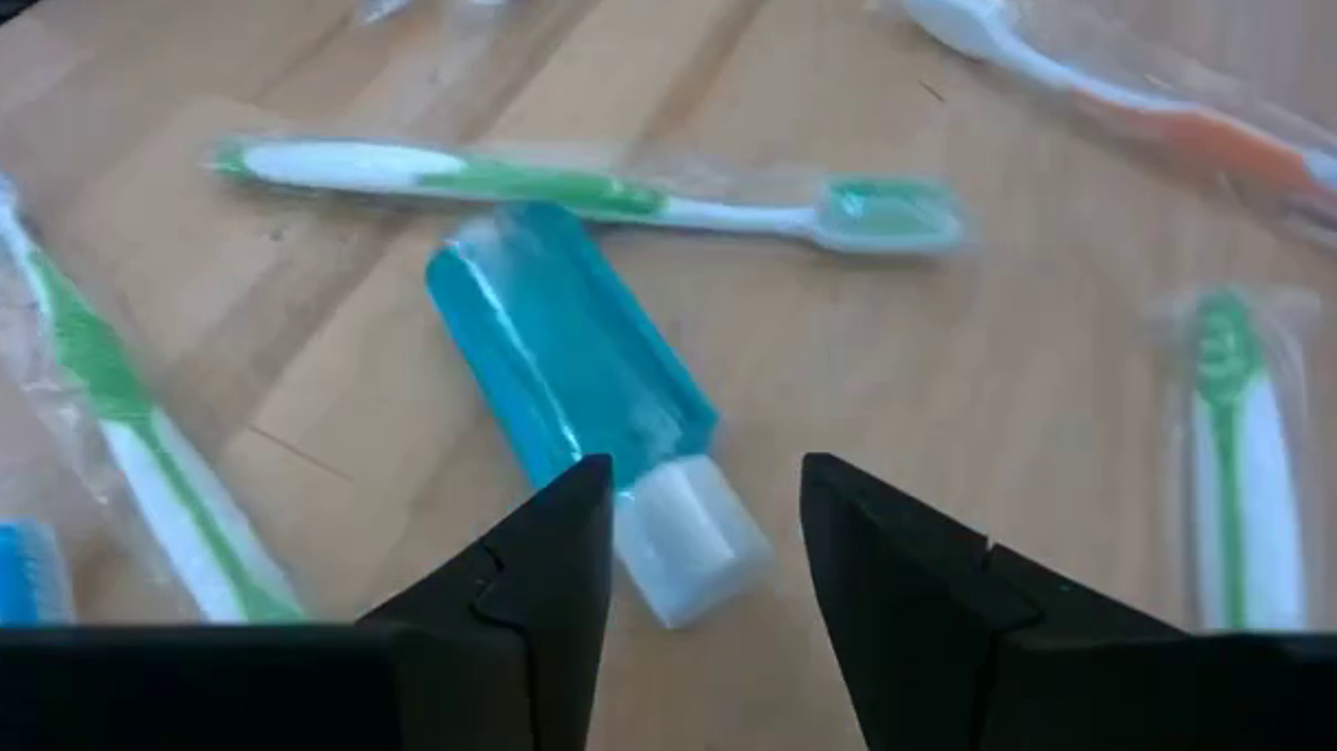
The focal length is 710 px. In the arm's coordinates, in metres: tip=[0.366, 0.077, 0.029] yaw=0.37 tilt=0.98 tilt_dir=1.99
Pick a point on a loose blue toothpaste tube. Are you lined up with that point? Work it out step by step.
Loose blue toothpaste tube: at (576, 400)
Where the gripper would land if lowered straight down: (706, 509)
Error right in the image ~ -0.022 m
Error up in the image ~ 0.019 m
Image right, in the arm's axes = (cos(yaw), sin(yaw)) = (cos(0.37), sin(0.37)) = (0.932, 0.362)
Image up, in the arm's axes = (-sin(yaw), cos(yaw)) = (-0.362, 0.932)
Move = error right * image right + error up * image up = -0.022 * (0.932, 0.362) + 0.019 * (-0.362, 0.932) = (-0.027, 0.010) m
Target = tip + move = (0.366, 0.077) + (-0.027, 0.010) = (0.339, 0.087) m
Length of the move = sqrt((-0.027)**2 + 0.010**2) = 0.029 m
Lined up (within 0.02 m)? 0.029 >= 0.02, so no
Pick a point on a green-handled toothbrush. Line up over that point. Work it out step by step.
Green-handled toothbrush: at (589, 187)
Where the gripper would land if lowered straight down: (706, 509)
Error right in the image ~ -0.024 m
Error up in the image ~ 0.084 m
Image right, in the arm's axes = (cos(yaw), sin(yaw)) = (cos(0.37), sin(0.37)) = (0.932, 0.362)
Image up, in the arm's axes = (-sin(yaw), cos(yaw)) = (-0.362, 0.932)
Move = error right * image right + error up * image up = -0.024 * (0.932, 0.362) + 0.084 * (-0.362, 0.932) = (-0.053, 0.070) m
Target = tip + move = (0.366, 0.077) + (-0.053, 0.070) = (0.313, 0.147) m
Length of the move = sqrt((-0.053)**2 + 0.070**2) = 0.088 m
Lined up before the move (within 0.02 m)? 0.088 >= 0.02, so no
